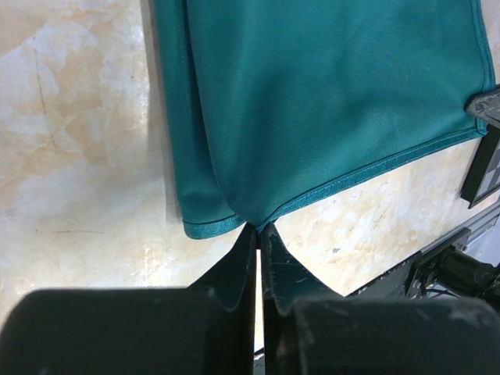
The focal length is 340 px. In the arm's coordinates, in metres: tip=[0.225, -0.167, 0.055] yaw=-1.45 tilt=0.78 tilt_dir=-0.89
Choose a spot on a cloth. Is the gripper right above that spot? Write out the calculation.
Cloth: at (319, 89)
Spot straight below the gripper: (224, 206)
Offset right in the image ≈ 0.061 m
Offset up in the image ≈ 0.050 m
Image right, in the arm's axes = (cos(yaw), sin(yaw)) = (cos(-1.45), sin(-1.45)) = (0.121, -0.993)
Image up, in the arm's axes = (-sin(yaw), cos(yaw)) = (0.993, 0.121)
Move = offset right · image right + offset up · image up = 0.061 · (0.121, -0.993) + 0.050 · (0.993, 0.121) = (0.057, -0.055) m
Target = tip + move = (0.225, -0.167) + (0.057, -0.055) = (0.282, -0.222) m
Distance to move = √(0.057² + (-0.055)²) = 0.079 m
Lined up (within 0.02 m)? 0.079 ≥ 0.02, so no
